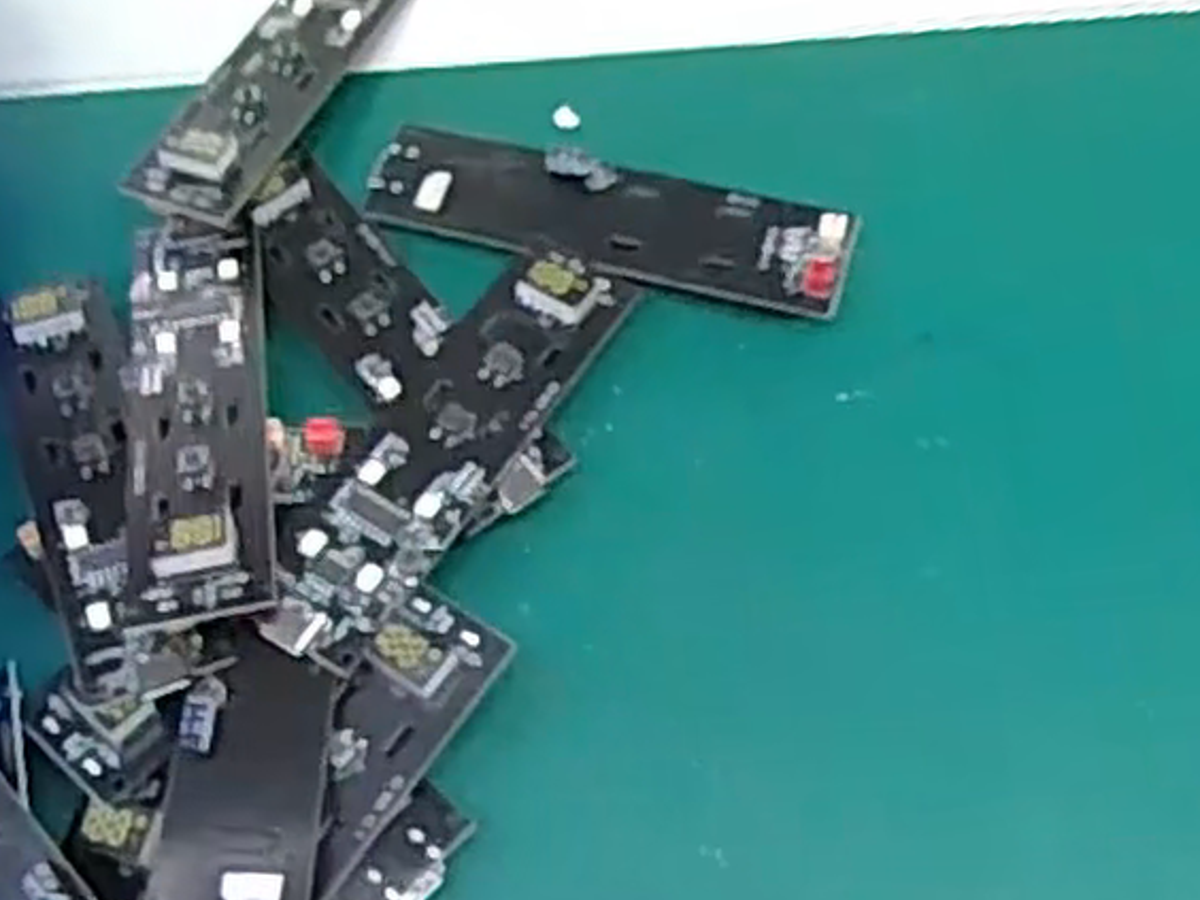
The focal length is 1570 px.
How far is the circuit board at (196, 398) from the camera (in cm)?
26.7
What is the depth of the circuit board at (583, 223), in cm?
29.5
